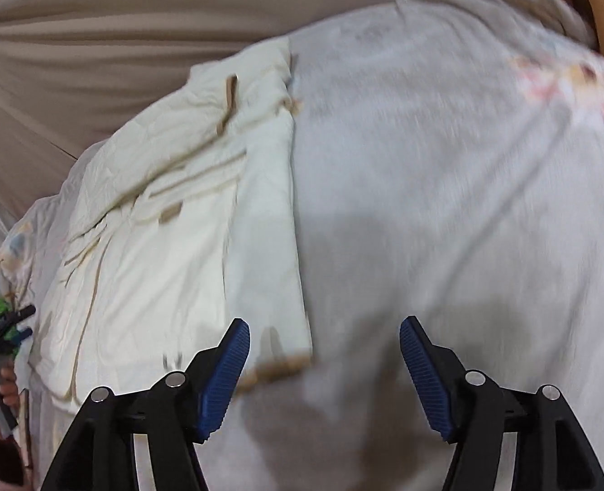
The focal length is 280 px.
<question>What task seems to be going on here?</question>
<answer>Folding a piece of clothing.</answer>
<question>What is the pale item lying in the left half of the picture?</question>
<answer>It is a white garment with tan trim, laid out and partly folded.</answer>
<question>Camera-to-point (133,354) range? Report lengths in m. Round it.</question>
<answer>0.17</answer>
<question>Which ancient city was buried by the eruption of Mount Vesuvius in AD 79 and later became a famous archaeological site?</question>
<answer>Pompeii was buried by the eruption of Mount Vesuvius in AD 79.</answer>
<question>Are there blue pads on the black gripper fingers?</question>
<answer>Yes, on both fingers.</answer>
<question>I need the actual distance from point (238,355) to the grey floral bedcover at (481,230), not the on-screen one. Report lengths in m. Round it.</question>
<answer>0.14</answer>
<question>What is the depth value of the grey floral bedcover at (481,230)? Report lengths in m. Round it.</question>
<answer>0.14</answer>
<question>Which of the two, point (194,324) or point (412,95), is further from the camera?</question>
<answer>point (412,95)</answer>
